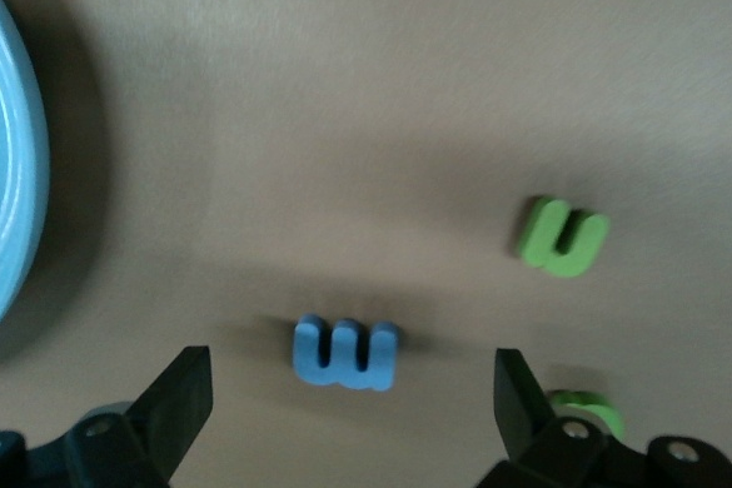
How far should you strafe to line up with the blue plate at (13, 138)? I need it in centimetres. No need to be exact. 10 cm to the left
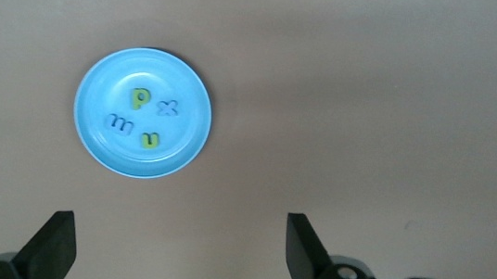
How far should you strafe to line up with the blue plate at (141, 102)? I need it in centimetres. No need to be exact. 8 cm to the left
